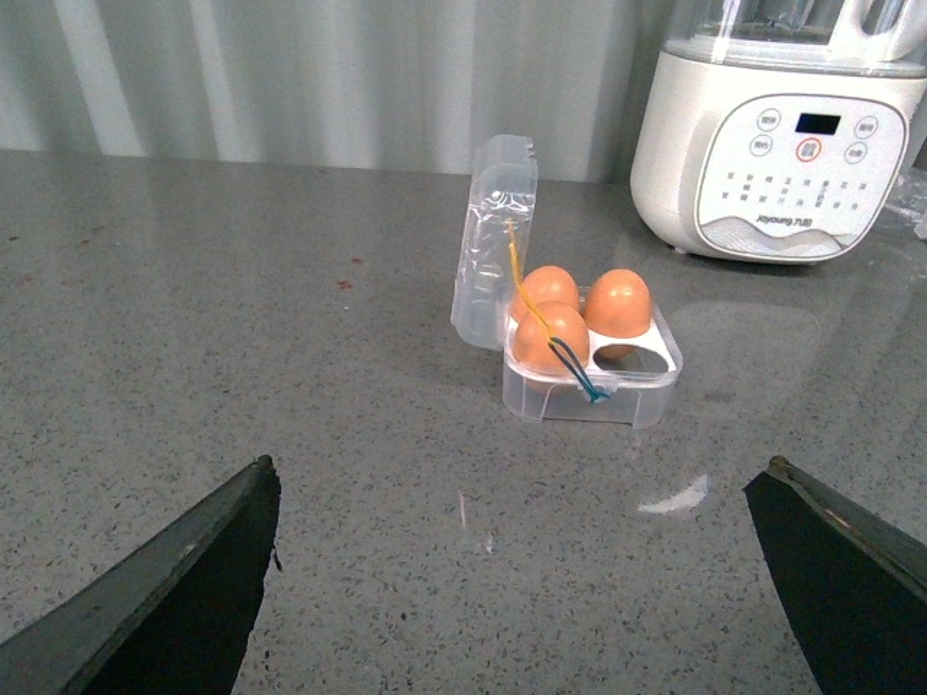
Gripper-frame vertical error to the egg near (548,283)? You'd move 6.4 cm down.
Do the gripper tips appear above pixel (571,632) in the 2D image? Yes.
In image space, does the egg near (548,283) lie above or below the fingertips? In the shot, the egg near (548,283) is above the fingertips.
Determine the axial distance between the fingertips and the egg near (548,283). 24.1 cm.
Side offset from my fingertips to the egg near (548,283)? 4.2 cm right or so.
